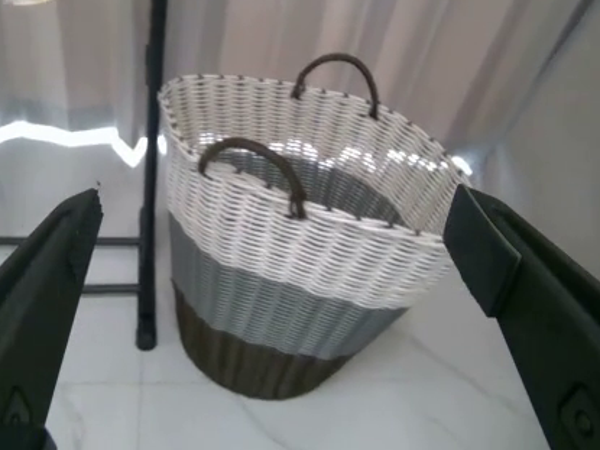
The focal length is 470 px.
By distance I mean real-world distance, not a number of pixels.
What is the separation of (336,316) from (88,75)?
42.27 inches

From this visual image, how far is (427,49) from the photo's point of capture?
4.817ft

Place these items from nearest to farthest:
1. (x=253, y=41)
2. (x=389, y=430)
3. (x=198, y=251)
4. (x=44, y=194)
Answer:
(x=198, y=251), (x=389, y=430), (x=44, y=194), (x=253, y=41)

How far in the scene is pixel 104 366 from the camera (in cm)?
80.2

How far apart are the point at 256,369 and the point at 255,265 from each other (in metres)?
0.233

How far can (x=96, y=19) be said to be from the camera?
119.7 cm

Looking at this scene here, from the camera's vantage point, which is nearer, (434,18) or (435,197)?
(435,197)

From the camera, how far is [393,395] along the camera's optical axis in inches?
35.93

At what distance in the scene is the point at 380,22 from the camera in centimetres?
138.5

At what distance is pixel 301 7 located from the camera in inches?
51.75

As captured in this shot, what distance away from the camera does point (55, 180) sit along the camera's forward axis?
113.9 centimetres

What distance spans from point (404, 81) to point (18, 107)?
119.4 cm

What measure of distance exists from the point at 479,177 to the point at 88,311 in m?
1.162

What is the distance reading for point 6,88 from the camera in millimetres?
1232

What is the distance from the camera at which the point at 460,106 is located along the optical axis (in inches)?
63.75

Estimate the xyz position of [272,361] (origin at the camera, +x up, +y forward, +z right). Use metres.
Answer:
(-0.217, 0.755, -0.046)

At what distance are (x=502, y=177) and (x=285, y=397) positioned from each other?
0.925m

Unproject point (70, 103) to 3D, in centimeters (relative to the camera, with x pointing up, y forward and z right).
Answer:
(36.9, 132.7, -69.5)

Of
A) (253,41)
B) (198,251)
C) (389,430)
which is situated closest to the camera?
(198,251)

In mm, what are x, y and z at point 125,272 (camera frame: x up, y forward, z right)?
(-103, 972, -377)

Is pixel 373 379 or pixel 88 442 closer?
pixel 88 442

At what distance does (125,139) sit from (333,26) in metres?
0.705
